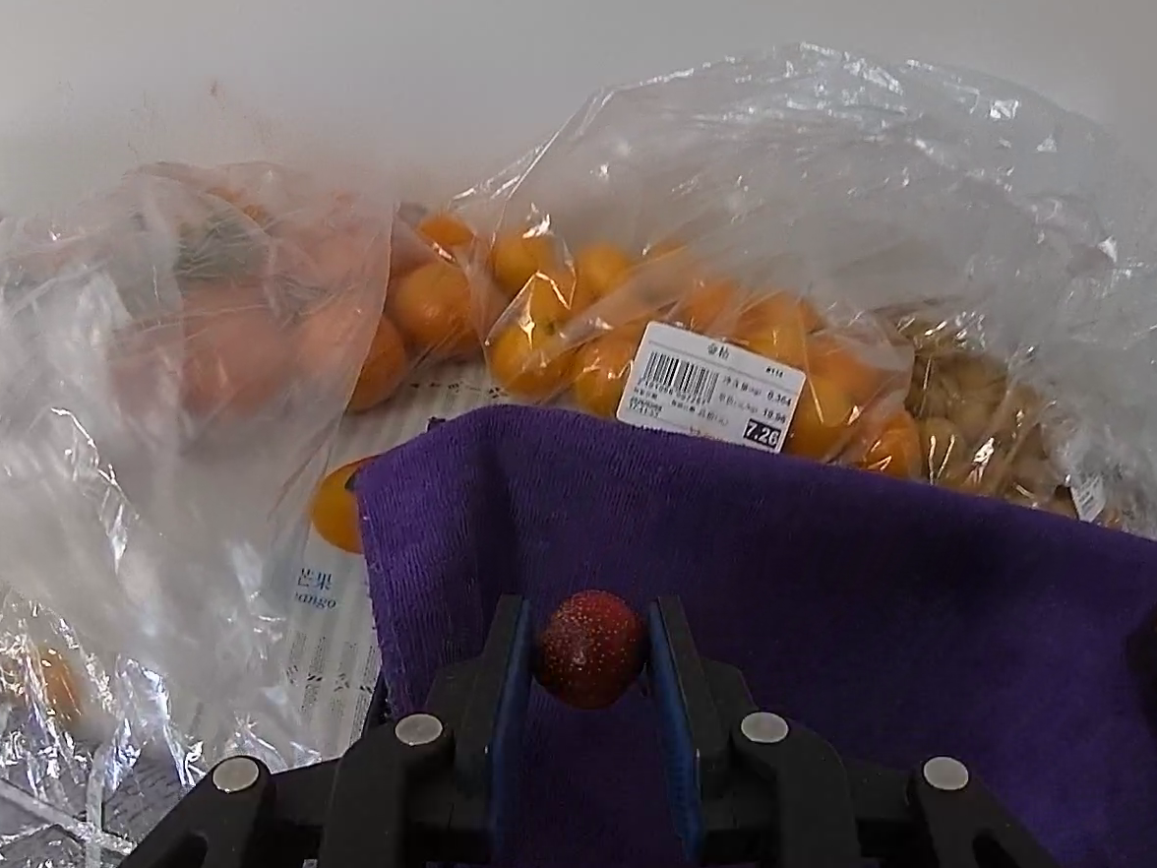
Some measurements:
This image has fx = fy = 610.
Tell me the width of the red strawberry at pixel (594, 640) in the real world. (in cm) Use a full sentence.

The true width of the red strawberry at pixel (594, 640) is 1.9 cm.

Quick one: depth of the purple towel at pixel (911, 622), in cm? Use a full sentence.

The distance from the camera to the purple towel at pixel (911, 622) is 16.9 cm.

How far does the camera sit from the small orange at pixel (332, 512), in cm? Use a full sentence.

From the lens, the small orange at pixel (332, 512) is about 17.7 cm away.

